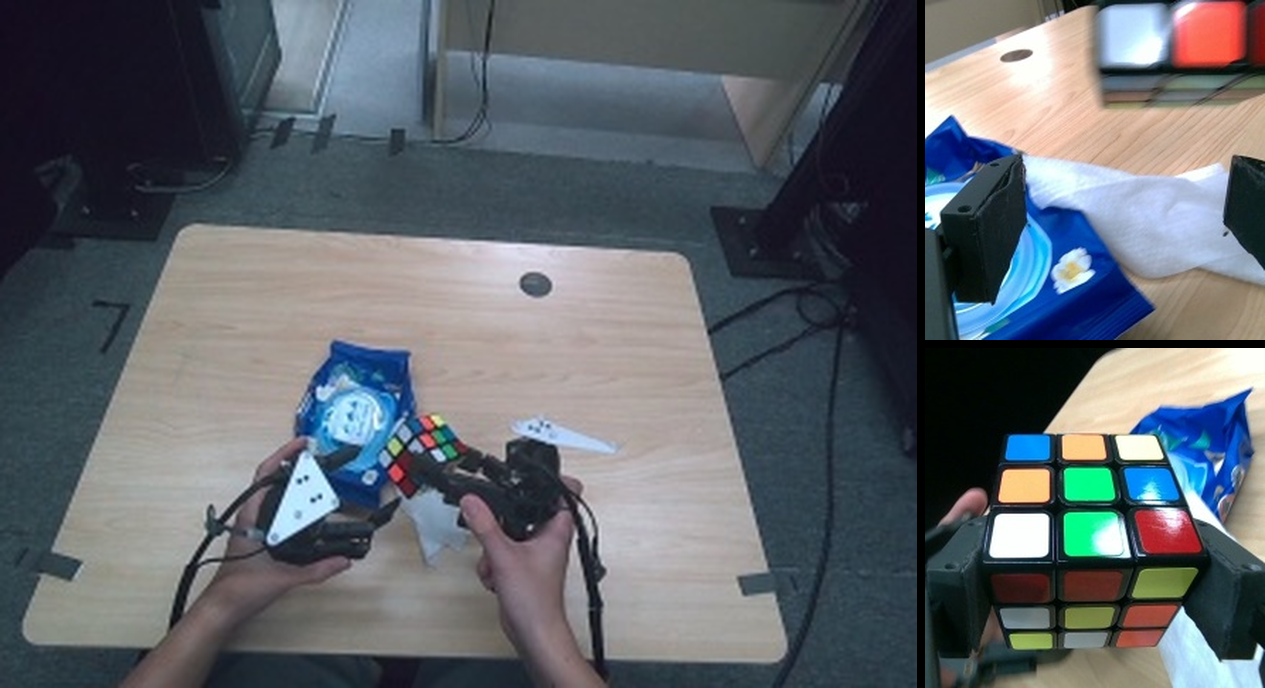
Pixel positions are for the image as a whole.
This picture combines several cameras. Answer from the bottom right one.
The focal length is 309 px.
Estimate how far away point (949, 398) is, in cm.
102.1
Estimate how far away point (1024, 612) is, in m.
0.089
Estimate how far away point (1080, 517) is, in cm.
8.4
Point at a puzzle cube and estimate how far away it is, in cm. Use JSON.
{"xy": [1088, 537], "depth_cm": 8.0}
